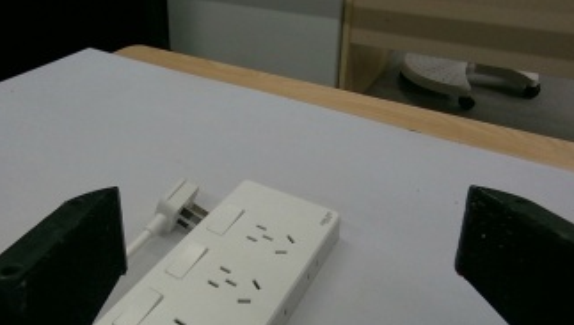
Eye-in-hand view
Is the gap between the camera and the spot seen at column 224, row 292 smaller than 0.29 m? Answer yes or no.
Yes
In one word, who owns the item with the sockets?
Unknown
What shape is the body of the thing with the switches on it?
It is a long rectangular block.
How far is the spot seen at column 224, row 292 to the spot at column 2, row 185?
0.267 m
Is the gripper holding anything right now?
No, nothing
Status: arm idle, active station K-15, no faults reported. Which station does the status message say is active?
Station K-15
